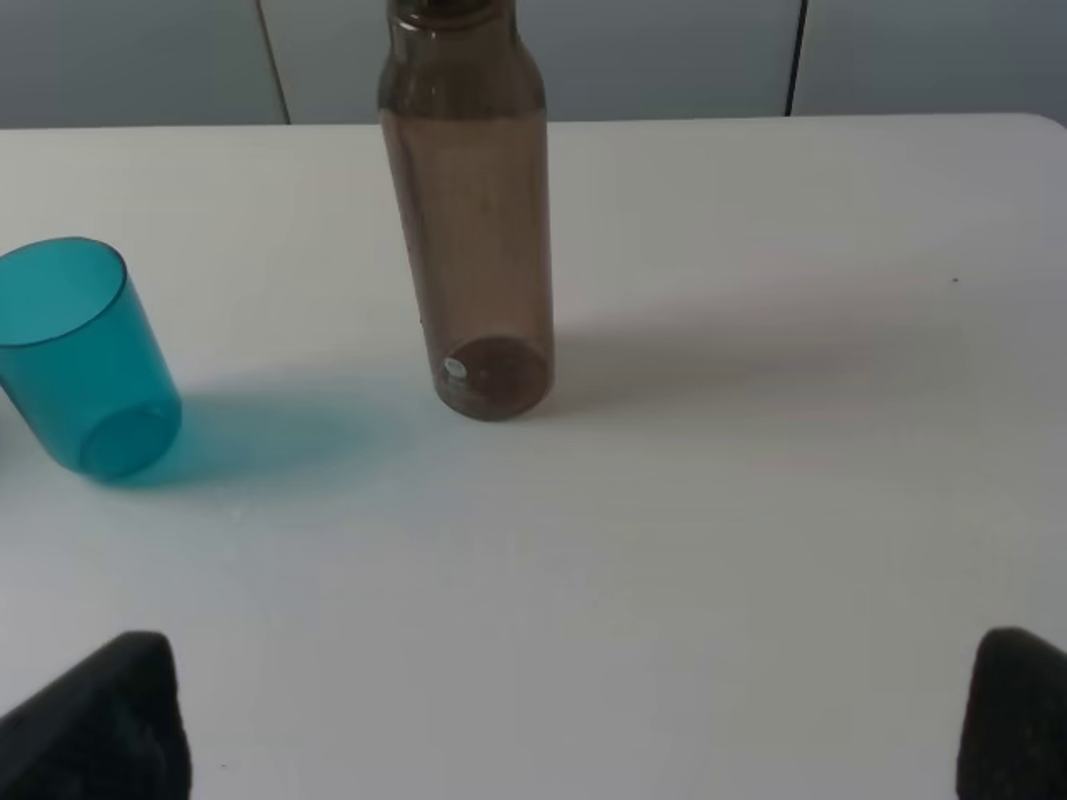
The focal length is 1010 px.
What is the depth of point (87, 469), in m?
0.476
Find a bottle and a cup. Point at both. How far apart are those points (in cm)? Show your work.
Bottle: at (460, 99), depth ~ 37.8 cm
Cup: at (84, 370), depth ~ 43.9 cm
Difference in the image plane ~ 19.3 cm
Depth difference = 43.9 - 37.8 = 6.1 cm
Straight-line distance = sqrt(difference in the image plane**2 + depth difference**2) = sqrt(19.3**2 + 6.1**2) = 20.2 cm
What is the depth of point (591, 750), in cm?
38.3
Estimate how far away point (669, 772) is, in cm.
37.5
